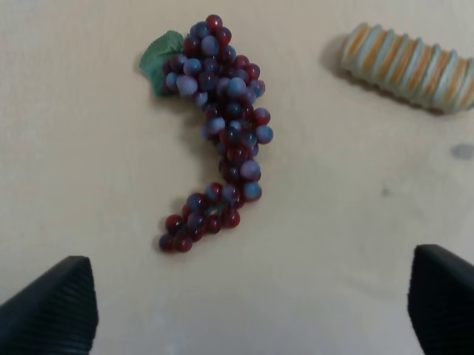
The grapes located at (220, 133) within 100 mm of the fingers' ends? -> no
